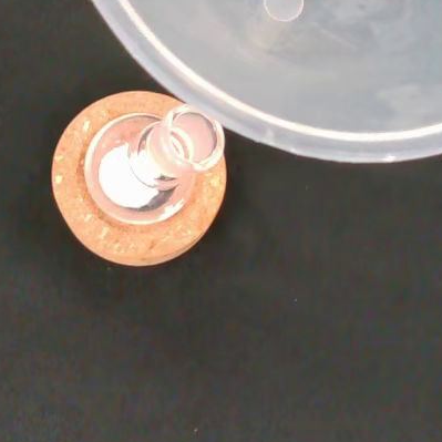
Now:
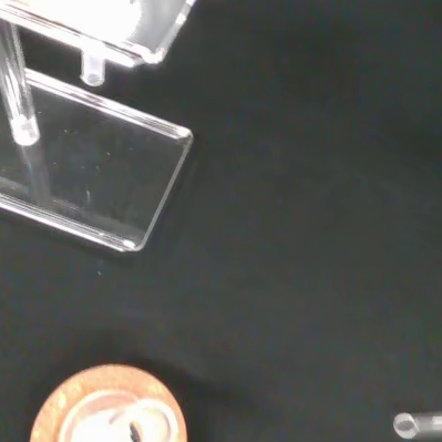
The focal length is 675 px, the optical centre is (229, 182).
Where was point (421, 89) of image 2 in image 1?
out of view
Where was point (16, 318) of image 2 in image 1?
[26, 42]
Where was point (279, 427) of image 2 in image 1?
[325, 168]
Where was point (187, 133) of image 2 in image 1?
out of view
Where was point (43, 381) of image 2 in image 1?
[62, 111]
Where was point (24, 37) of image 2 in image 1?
out of view
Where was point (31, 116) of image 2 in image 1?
out of view
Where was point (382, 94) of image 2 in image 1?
out of view
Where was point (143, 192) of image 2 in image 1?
out of view
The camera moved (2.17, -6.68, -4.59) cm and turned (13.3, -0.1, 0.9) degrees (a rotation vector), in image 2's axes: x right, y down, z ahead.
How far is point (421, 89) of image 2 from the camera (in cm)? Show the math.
Match in image 1: out of view, so can't triangulate
Depth ≈ 50.8 cm
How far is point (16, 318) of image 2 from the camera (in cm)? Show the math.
Match in image 1: (26, 42)
Lens distortion: small
With the camera's turn undone = (26, 42) rotated by (-13.3, 0.1, -0.9) degrees = (30, 204)
Parallax in y = 204 - 318 = -114 px
Pixels from centre = 204 - 182 = 22 px
Depth = (focal length × move down - pixels from centre × move ahead) / parallax = (675 × (-6.68) - 22 × (-4.59)) / (-114) = (-4509 - (-100.98)) / (-114) = -4408.02 / (-114) = 38.7 cm
